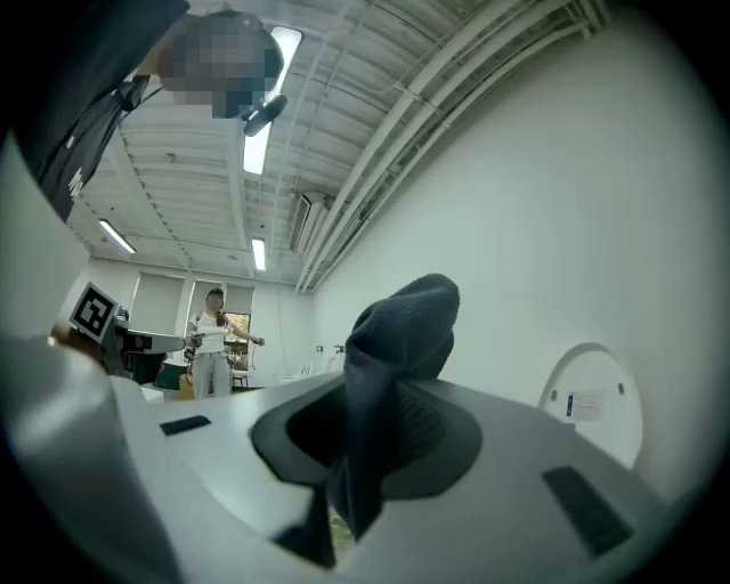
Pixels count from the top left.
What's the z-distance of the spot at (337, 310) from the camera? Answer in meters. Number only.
2.64
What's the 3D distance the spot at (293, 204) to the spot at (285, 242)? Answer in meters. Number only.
0.92
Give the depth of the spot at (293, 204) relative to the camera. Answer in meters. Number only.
1.95
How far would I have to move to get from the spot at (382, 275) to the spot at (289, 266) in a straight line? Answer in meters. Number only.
2.66
